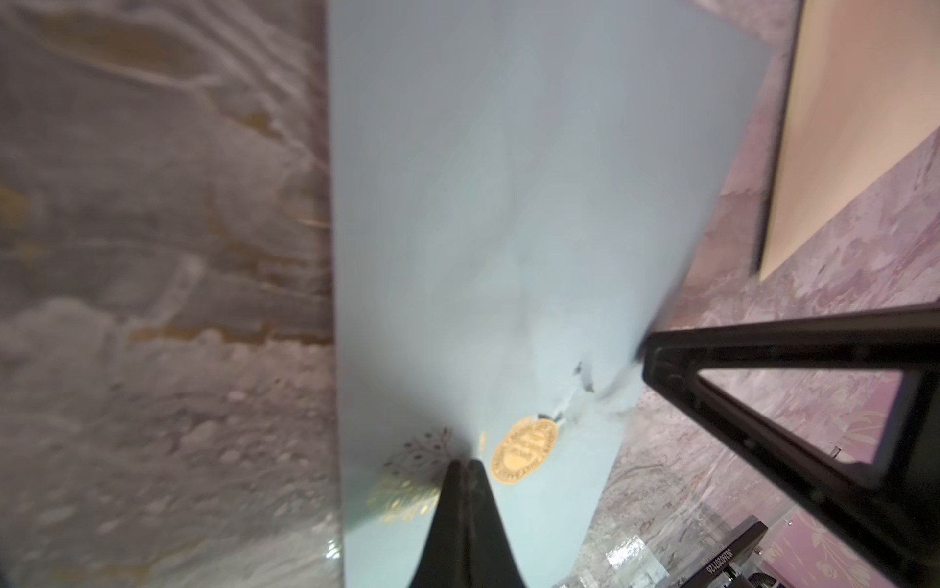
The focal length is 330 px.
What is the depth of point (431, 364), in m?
0.08
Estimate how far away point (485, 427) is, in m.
0.09
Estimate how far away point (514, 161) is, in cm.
6.6
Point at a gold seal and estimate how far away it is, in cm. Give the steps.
Location: (527, 444)
Edge pixels: (498, 480), (547, 419)
Size in the image = √((547 - 498)² + (480 - 419)²) = 78 px
Physical size ≈ 2.5 cm
Depth = focal length · physical size / size in the image = 330 · 2.5 / 78 = 10.6 cm
